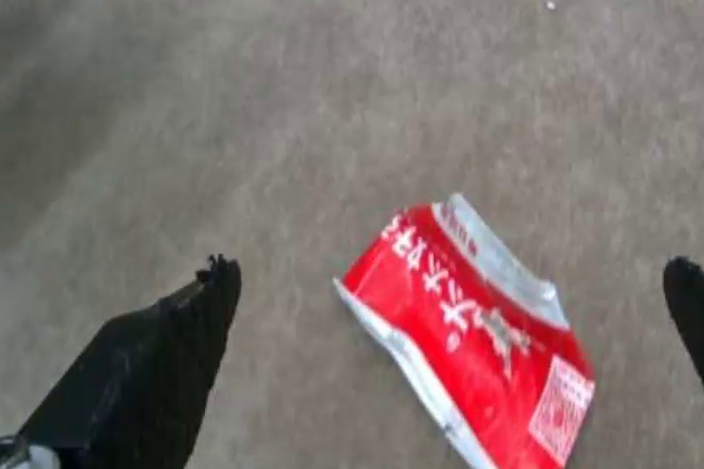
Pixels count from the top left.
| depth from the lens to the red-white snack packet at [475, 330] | 12.1 inches. |
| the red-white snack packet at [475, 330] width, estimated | 3.6 inches. |
